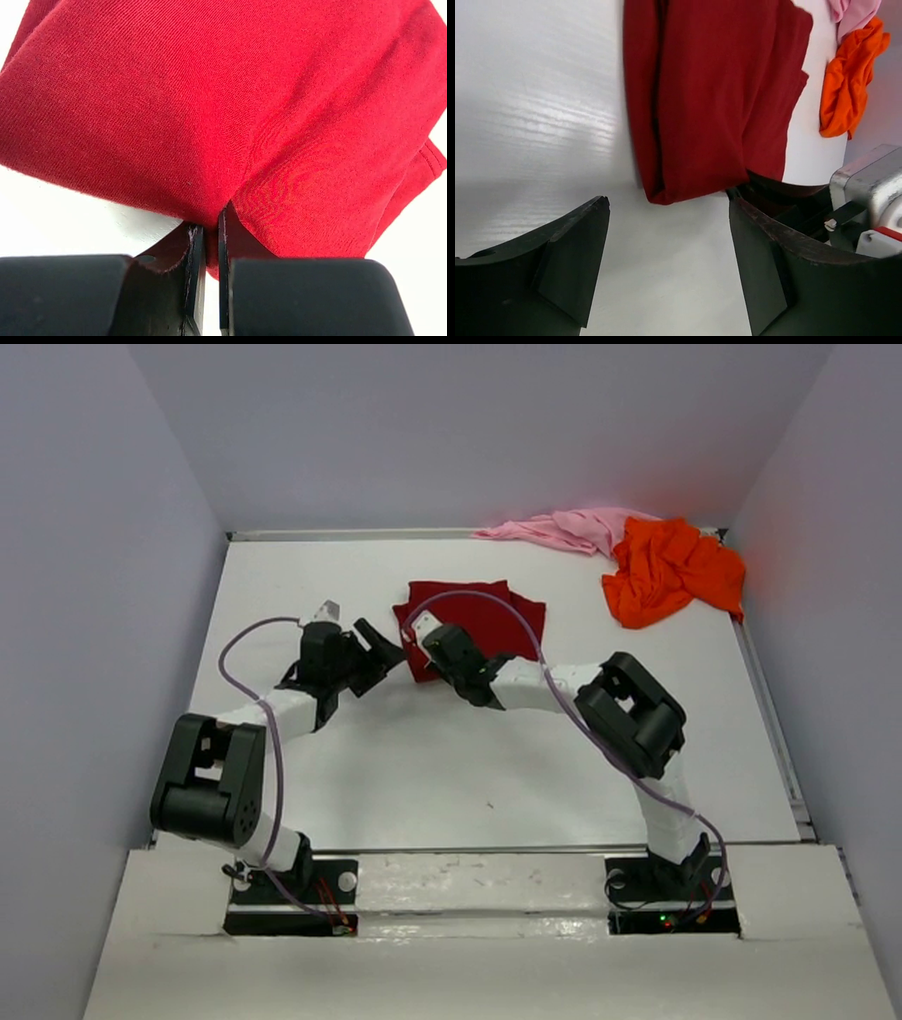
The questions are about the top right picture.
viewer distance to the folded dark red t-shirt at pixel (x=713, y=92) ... 0.218 metres
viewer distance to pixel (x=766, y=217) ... 0.109 metres
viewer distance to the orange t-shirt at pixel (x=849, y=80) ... 0.519 metres
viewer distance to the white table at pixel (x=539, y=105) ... 0.158 metres
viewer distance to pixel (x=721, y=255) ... 0.328 metres
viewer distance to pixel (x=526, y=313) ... 0.070 metres
